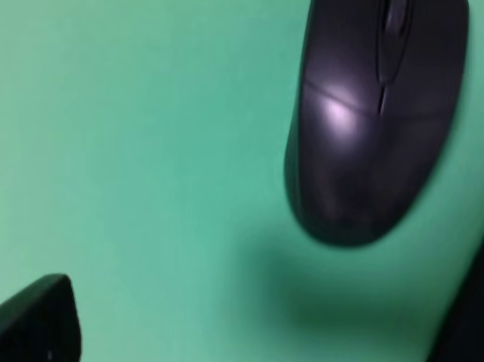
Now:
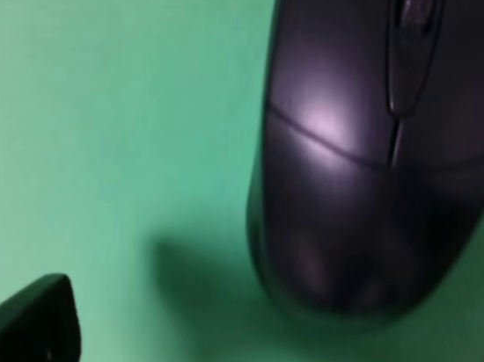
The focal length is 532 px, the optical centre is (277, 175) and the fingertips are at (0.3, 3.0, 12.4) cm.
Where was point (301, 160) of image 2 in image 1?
[323, 112]
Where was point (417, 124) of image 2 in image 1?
[396, 89]
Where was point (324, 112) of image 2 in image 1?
[338, 81]
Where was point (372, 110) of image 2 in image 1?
[368, 80]
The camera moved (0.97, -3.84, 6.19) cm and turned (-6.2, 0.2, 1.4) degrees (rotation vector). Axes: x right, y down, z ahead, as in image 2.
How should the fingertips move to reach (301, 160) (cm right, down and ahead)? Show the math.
Match in image 1: (323, 112)
Lens distortion: small
With the camera's turn undone = (323, 112) rotated by (6.2, -0.2, -1.4) degrees = (320, 52)
Shift in y = 52 - 160 = -108 px
Pixels from centre = 52 - 175 = -123 px
Depth = (focal length × move down - pixels from centre × move ahead) / shift = (532 × (-3.84) - (-123) × 6.19) / (-108) = (-2042.88 - (-761.37)) / (-108) = -1281.51 / (-108) = 11.9 cm
Right of the camera = (x - centre x) × depth / focal length = (301 - 277) × 11.9 / 532 = 0.5 cm
Down from the camera = (y - centre y) × depth / focal length = (160 - 175) × 11.9 / 532 = -0.3 cm
Offset = (right, down, depth) - fingertips = (0.5, -0.3, 11.9) - (0.3, 3.0, 12.4) = (0.2, -3.3, -0.5) cm
Between the fingers? no
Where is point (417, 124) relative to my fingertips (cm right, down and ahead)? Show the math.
Match in image 1: (396, 89)
Lens distortion: small
With the camera's turn undone = (396, 89) rotated by (6.2, -0.2, -1.4) degrees = (394, 26)
Shift in y = 26 - 124 = -98 px
Pixels from centre = 26 - 175 = -149 px
Depth = (focal length × move down - pixels from centre × move ahead) / shift = (532 × (-3.84) - (-149) × 6.19) / (-98) = (-2042.88 - (-922.31)) / (-98) = -1120.57 / (-98) = 11.4 cm
Right of the camera = (x - centre x) × depth / focal length = (417 - 277) × 11.4 / 532 = 3.0 cm
Down from the camera = (y - centre y) × depth / focal length = (124 - 175) × 11.4 / 532 = -1.1 cm
Offset = (right, down, depth) - fingertips = (3.0, -1.1, 11.4) - (0.3, 3.0, 12.4) = (2.7, -4.1, -1.0) cm
Between the fingers? no
